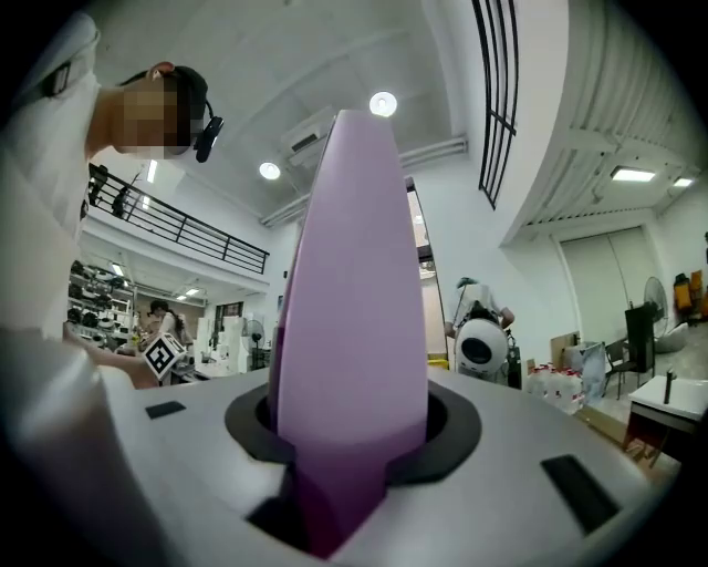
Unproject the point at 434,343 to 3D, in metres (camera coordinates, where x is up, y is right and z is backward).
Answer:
(-1.206, 1.415, -2.680)

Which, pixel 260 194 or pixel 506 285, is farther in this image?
pixel 260 194

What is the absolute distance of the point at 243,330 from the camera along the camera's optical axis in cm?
401.2

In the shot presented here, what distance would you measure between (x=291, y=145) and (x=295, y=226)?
7.632 feet

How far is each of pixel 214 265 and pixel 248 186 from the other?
2843mm

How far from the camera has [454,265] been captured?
8.876 ft

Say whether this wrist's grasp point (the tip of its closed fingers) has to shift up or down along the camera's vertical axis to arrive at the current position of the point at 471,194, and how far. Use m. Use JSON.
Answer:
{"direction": "up", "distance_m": 1.701}

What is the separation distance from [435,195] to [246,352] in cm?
594.0

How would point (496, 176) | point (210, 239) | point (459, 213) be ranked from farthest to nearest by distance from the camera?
1. point (210, 239)
2. point (459, 213)
3. point (496, 176)

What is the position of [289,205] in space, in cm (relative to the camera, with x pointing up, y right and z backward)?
(202.2, -186.8, -439.6)

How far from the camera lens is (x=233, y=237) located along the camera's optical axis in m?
3.979

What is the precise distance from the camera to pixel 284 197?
17.494ft

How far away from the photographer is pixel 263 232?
5014 millimetres

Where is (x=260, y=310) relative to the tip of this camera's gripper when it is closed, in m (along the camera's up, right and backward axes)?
(-0.975, -2.783, -4.411)

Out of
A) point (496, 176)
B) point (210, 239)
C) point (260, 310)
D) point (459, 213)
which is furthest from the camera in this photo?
point (260, 310)

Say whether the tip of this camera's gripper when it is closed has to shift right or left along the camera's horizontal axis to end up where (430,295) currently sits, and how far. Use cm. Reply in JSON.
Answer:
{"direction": "right", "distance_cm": 143.1}

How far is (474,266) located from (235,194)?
630.1 centimetres

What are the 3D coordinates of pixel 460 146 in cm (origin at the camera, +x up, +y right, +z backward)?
(291.8, 239.7, -281.7)

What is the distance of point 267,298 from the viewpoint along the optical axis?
4.502m

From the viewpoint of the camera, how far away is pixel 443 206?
9.988ft

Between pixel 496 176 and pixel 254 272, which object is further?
pixel 254 272

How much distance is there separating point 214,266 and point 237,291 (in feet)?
5.462

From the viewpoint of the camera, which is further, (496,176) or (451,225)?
(451,225)

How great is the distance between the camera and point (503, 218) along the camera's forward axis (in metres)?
1.965

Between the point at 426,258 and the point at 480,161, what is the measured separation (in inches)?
91.41

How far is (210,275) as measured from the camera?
10.565ft

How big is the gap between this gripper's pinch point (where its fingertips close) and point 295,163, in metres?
4.709
